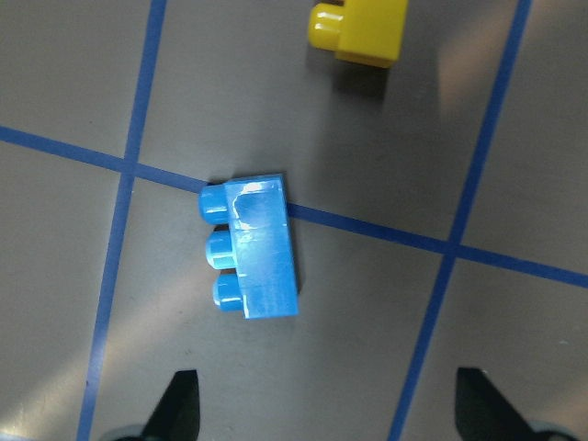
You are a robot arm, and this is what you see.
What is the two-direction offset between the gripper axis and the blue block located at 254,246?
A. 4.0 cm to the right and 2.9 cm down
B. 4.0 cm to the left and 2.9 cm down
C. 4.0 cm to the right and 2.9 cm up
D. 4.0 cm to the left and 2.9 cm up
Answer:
D
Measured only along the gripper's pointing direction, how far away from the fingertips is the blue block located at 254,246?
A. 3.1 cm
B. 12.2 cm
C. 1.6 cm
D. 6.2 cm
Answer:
B
